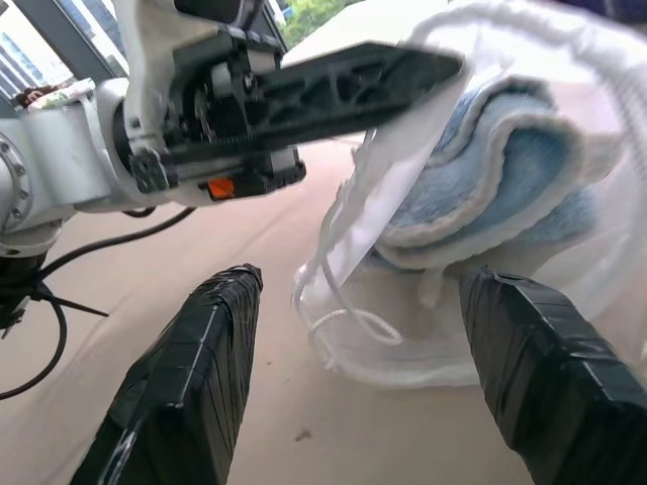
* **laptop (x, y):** not in frame
